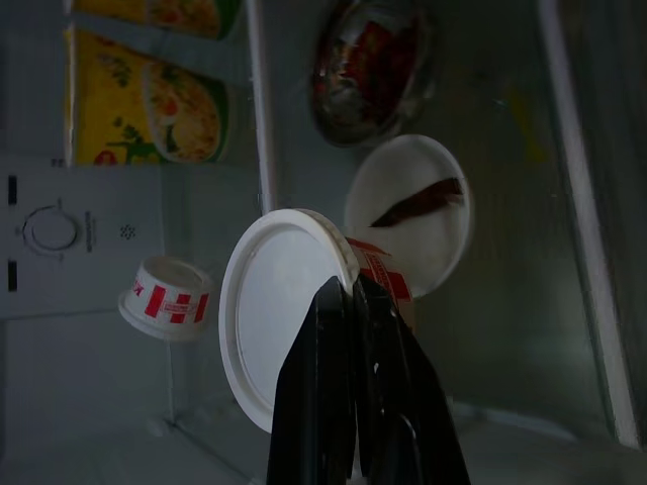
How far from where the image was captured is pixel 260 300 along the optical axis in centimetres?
14.3

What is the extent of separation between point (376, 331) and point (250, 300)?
8.0 centimetres

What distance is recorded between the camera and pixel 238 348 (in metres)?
0.148

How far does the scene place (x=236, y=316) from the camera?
15.1cm

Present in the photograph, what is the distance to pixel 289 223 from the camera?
0.126 meters

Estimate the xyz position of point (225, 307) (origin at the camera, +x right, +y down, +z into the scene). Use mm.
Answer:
(-37, 24, 151)

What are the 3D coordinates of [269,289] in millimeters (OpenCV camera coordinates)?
(-20, 16, 140)

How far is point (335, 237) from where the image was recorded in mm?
111

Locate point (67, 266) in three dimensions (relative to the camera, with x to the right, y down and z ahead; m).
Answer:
(-0.290, 0.028, 0.458)

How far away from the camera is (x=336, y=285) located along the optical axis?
9.8cm

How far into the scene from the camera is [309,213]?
0.393 feet

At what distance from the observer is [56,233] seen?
1.495ft

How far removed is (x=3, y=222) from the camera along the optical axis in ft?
1.404
